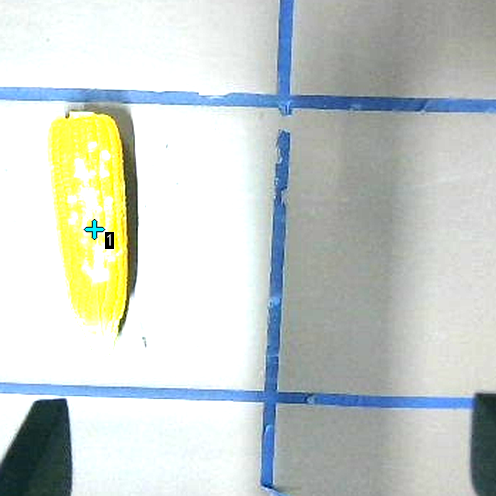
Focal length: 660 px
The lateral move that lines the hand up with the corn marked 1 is 3.8 inches to the left.
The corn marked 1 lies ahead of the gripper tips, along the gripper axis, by 11.6 inches.
